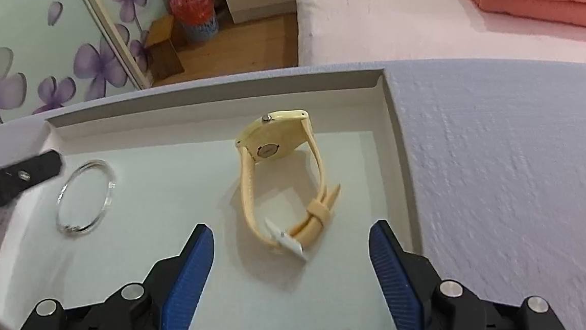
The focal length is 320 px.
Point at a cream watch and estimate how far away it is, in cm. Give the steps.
Pixel: (271, 137)
Endpoints: (256, 120), (310, 244)
Size in the image = sqrt((310 - 256)**2 + (244 - 120)**2) = 135 px
True size ~ 7.6 cm
Depth = focal length * true size / size in the image = 320 * 7.6 / 135 = 18.0 cm
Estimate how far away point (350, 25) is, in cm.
83.8
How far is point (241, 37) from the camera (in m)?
1.71
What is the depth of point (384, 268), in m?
0.10
